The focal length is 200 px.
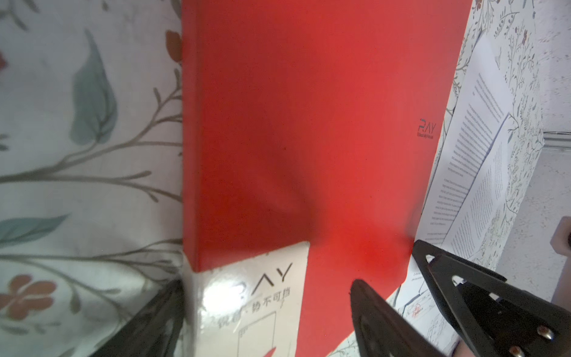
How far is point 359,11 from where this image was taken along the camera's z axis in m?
0.101

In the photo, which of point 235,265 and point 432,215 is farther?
point 432,215

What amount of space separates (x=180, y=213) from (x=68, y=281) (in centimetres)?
4.2

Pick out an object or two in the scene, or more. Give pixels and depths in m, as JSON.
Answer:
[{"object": "white label", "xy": [253, 295], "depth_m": 0.092}]

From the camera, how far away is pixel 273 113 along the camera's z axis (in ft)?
0.268

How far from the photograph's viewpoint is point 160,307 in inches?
2.87

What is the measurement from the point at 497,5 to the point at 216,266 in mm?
363

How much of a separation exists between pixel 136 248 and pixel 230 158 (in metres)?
0.051

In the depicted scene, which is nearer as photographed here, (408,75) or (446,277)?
(408,75)

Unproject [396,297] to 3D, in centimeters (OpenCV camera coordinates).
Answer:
(12.7, 12.9, 24.9)

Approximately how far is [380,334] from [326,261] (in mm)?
50

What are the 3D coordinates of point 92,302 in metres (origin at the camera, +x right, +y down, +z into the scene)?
(-0.074, 0.044, 0.073)

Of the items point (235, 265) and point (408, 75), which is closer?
point (235, 265)

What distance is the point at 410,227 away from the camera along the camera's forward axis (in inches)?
8.38

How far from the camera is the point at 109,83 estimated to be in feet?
0.206

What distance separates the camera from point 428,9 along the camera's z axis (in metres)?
0.145

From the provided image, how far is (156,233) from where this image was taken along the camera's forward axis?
8.1 centimetres

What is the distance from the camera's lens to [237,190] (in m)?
0.078
